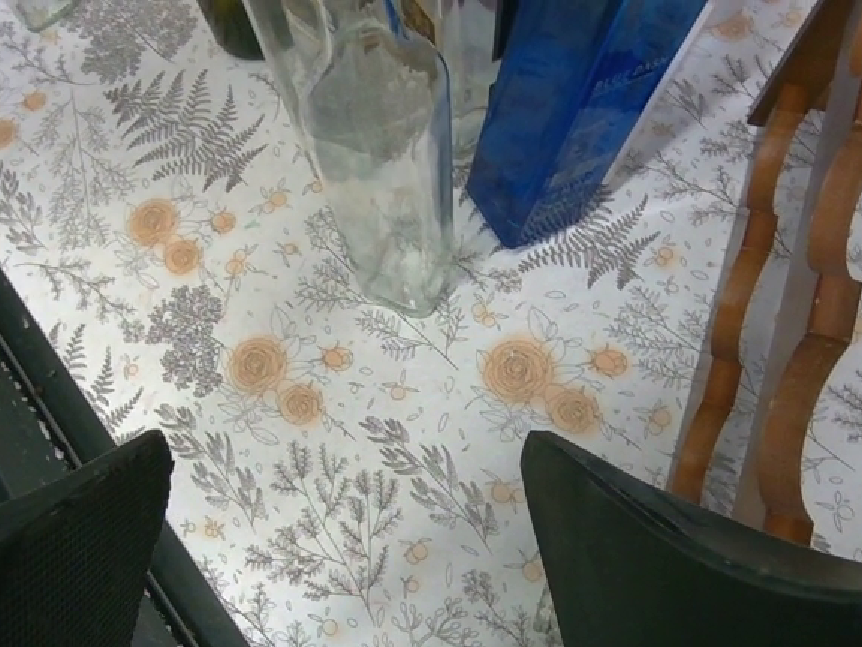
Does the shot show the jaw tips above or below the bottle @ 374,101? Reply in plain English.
The jaw tips appear below the bottle @ 374,101 in the shot.
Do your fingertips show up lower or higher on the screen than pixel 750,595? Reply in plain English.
In the photo, the fingertips appear higher than pixel 750,595.
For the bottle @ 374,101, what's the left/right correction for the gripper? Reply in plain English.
The left/right displacement of the bottle @ 374,101 relative to the tool tip is 1.0 cm to the right.
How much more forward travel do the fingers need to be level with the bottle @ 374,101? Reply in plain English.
Only counting the approach direction, the bottle @ 374,101 is forward of the fingertip plane by 16.4 cm.
